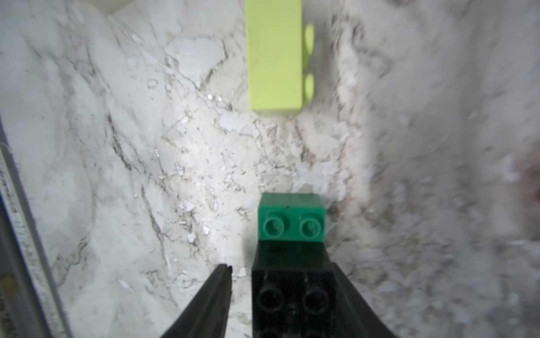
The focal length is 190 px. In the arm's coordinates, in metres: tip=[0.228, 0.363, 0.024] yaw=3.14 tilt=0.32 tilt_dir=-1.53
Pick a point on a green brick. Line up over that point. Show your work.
Green brick: at (292, 222)
Going straight down, the gripper lands at: (273, 255)
Error right in the picture ≈ 0.010 m
Error up in the picture ≈ 0.027 m
Picture right, in the arm's axes = (cos(yaw), sin(yaw)) = (cos(3.14), sin(3.14)) = (-1.000, 0.002)
Picture up, in the arm's axes = (-sin(yaw), cos(yaw)) = (-0.002, -1.000)
Move = error right × picture right + error up × picture up = 0.010 × (-1.000, 0.002) + 0.027 × (-0.002, -1.000) = (-0.010, -0.027) m
Goal = tip + move = (0.228, 0.363) + (-0.010, -0.027) = (0.218, 0.336) m
Length of the move = √((-0.010)² + (-0.027)²) = 0.029 m
Lined up before the move (within 0.02 m)? 0.029 ≥ 0.02, so no
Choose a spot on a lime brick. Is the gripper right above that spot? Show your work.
Lime brick: at (275, 55)
Going straight down, the gripper lands at: (273, 255)
Error right in the picture ≈ 0.001 m
Error up in the picture ≈ 0.090 m
Picture right, in the arm's axes = (cos(yaw), sin(yaw)) = (cos(3.14), sin(3.14)) = (-1.000, 0.002)
Picture up, in the arm's axes = (-sin(yaw), cos(yaw)) = (-0.002, -1.000)
Move = error right × picture right + error up × picture up = 0.001 × (-1.000, 0.002) + 0.090 × (-0.002, -1.000) = (-0.001, -0.090) m
Goal = tip + move = (0.228, 0.363) + (-0.001, -0.090) = (0.227, 0.273) m
Length of the move = √((-0.001)² + (-0.090)²) = 0.090 m
Lined up (within 0.02 m)? 0.090 ≥ 0.02, so no
